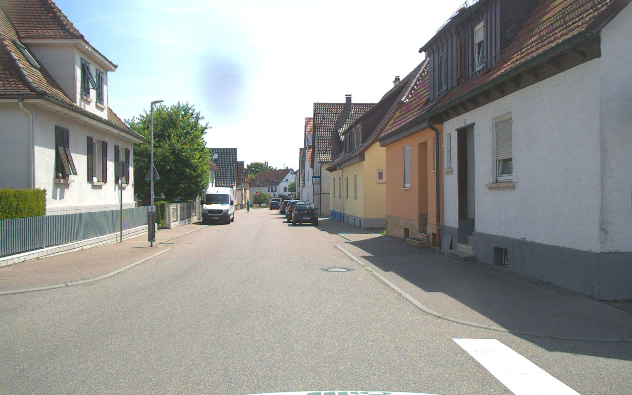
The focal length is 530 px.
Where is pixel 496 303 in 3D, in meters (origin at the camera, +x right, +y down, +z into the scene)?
(2.59, 1.53, 7.84)

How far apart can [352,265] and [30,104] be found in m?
10.8

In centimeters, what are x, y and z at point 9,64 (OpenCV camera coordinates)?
(-965, -383, 1647)

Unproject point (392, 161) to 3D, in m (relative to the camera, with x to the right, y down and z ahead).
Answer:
(2.88, -1.25, 21.34)

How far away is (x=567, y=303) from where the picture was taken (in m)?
7.71

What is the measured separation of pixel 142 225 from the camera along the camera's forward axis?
2488 centimetres

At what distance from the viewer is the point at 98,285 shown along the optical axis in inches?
395

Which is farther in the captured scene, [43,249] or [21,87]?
[21,87]

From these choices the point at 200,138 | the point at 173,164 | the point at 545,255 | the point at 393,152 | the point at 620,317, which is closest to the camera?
the point at 620,317

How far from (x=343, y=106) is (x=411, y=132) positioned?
38485 mm

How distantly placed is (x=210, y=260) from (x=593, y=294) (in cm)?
914

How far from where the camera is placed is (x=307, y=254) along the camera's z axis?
49.8ft

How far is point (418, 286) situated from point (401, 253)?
5296 mm

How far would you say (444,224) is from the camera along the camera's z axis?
594 inches

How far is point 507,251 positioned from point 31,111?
45.5ft

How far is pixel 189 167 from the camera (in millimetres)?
38399

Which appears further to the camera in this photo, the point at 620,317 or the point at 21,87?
the point at 21,87

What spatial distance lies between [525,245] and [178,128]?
103ft

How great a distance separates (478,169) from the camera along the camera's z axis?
41.3 ft

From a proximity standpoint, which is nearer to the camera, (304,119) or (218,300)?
(218,300)

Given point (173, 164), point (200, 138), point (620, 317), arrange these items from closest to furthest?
1. point (620, 317)
2. point (173, 164)
3. point (200, 138)

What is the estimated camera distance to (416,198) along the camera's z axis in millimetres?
17847

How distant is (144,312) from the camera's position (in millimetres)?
7323
